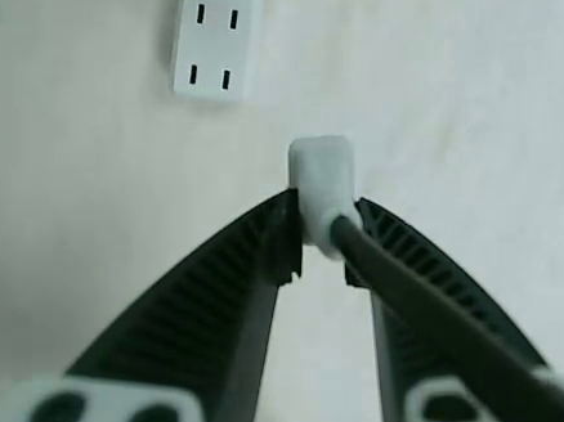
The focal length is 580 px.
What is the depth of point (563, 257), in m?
0.253
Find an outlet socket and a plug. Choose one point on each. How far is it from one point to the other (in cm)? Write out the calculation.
Outlet socket: at (209, 31), depth ≈ 22.7 cm
Plug: at (319, 171), depth ≈ 13.6 cm
Gap in the image plane ≈ 6.6 cm
Depth gap = 22.7 - 13.6 = 9.1 cm
Distance = sqrt(gap in the image plane^2 + depth gap^2) = sqrt(6.6^2 + 9.1^2) = 11.2 cm
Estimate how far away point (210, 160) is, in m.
0.242
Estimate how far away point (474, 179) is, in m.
0.246
